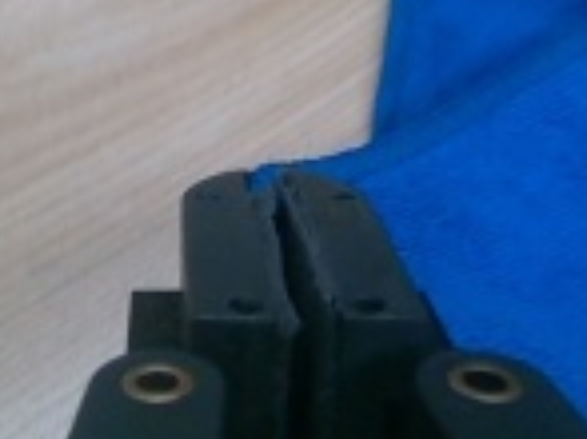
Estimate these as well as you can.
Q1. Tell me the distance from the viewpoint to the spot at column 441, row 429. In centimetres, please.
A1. 6.7 cm

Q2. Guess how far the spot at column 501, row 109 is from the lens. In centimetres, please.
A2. 18.2 cm

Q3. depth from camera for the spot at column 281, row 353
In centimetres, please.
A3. 8.0 cm

